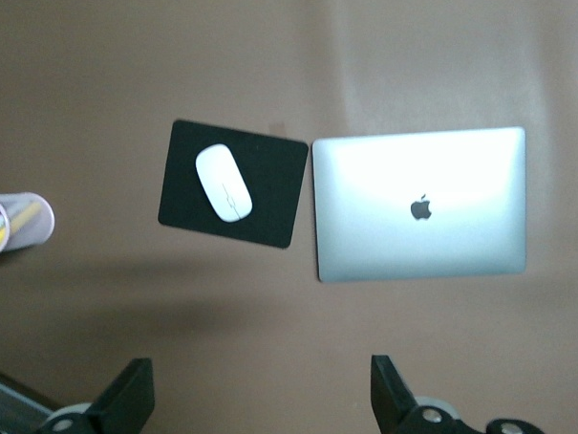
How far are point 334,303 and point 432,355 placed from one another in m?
0.17

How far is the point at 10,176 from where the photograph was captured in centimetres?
57.3

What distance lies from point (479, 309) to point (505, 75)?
0.34 meters

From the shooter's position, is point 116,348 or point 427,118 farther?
point 116,348

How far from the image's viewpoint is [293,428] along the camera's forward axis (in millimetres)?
578

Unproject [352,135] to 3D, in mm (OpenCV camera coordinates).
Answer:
(92, -119, 544)

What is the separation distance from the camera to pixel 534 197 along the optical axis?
53.7cm

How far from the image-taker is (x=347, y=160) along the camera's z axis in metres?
0.54

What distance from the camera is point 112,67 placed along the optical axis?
554 mm

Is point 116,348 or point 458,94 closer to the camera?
point 458,94

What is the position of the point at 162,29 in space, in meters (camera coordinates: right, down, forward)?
(-0.186, -0.277, 0.547)

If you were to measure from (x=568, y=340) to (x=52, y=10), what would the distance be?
3.007ft

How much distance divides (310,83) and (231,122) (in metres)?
0.13

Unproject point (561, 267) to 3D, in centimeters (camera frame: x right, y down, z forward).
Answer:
(40.2, 7.4, 54.1)

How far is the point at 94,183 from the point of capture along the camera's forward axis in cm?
56.7

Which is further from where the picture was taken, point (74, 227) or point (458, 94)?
point (74, 227)

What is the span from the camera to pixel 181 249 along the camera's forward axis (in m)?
0.57

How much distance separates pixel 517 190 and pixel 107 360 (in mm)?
680

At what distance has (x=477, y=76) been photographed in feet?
1.74

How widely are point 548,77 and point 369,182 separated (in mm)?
291

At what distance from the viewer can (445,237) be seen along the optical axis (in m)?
0.54
